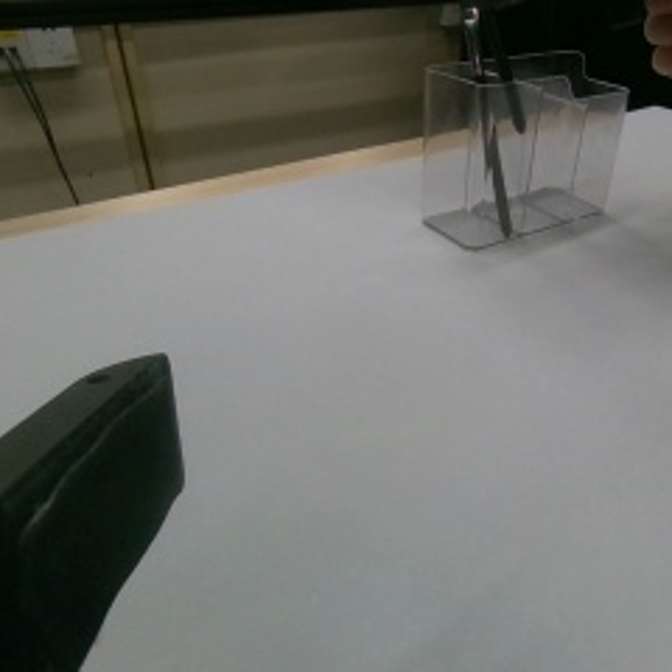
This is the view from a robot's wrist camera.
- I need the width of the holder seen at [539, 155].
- 13.1 cm
